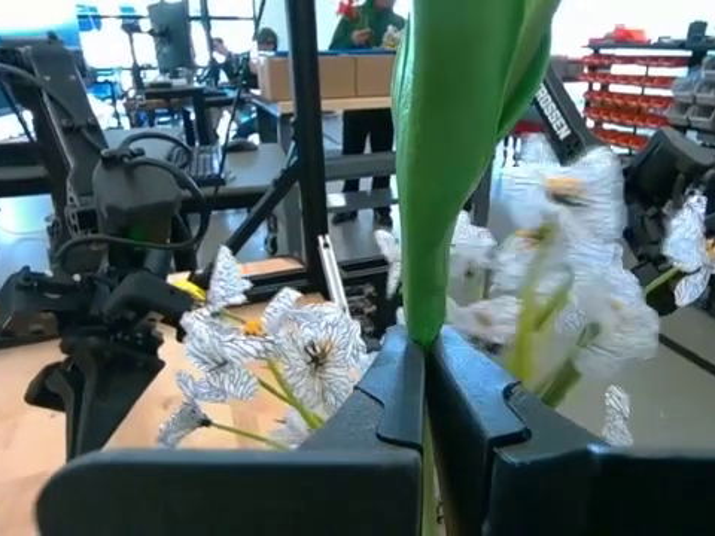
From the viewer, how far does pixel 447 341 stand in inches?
3.70

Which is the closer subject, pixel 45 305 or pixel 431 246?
pixel 431 246

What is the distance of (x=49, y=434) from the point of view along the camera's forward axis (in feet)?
1.90

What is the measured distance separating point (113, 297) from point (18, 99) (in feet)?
1.21

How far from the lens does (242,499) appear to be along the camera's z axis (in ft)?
0.11

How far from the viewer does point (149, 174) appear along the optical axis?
16.13 inches

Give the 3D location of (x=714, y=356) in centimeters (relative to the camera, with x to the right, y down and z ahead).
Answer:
(174.6, 43.4, 226.5)

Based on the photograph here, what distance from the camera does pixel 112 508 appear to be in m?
0.04

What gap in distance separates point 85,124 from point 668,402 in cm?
231.6

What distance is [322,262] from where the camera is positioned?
2.866 ft

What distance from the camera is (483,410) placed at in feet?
0.22

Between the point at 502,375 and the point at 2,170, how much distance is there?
59.39 inches

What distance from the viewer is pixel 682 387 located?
6.807 ft

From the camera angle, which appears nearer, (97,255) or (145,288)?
(145,288)

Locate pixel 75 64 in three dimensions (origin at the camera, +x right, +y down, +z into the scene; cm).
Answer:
(-30.0, -21.7, 52.4)

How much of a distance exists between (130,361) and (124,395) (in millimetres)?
25

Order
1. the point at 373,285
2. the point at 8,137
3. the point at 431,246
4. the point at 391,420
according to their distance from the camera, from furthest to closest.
the point at 8,137, the point at 373,285, the point at 431,246, the point at 391,420

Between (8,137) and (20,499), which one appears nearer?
(20,499)

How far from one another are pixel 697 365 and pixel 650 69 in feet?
7.65

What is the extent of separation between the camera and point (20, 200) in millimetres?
1358

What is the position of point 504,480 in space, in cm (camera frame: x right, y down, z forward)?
(1.7, 2.5, 5.5)

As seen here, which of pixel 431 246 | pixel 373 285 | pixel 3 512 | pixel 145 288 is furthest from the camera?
pixel 373 285
